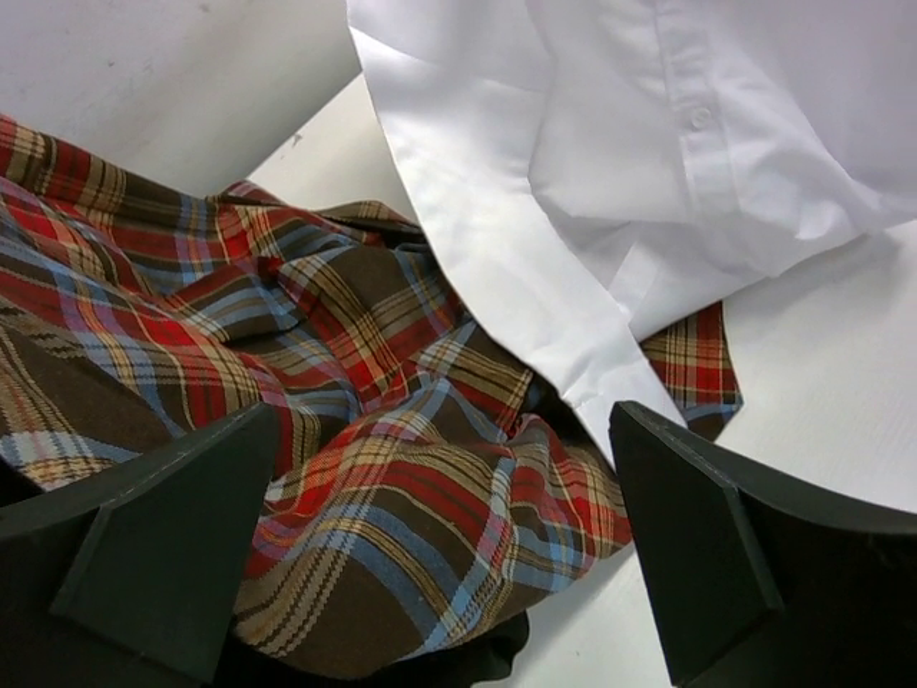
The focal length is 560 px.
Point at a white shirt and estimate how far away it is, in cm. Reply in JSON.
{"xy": [612, 164], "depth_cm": 39.6}
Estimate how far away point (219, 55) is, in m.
0.557
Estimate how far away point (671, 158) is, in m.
0.365
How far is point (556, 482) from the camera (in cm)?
28.9
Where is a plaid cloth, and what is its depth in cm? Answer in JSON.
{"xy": [427, 505], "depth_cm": 20.5}
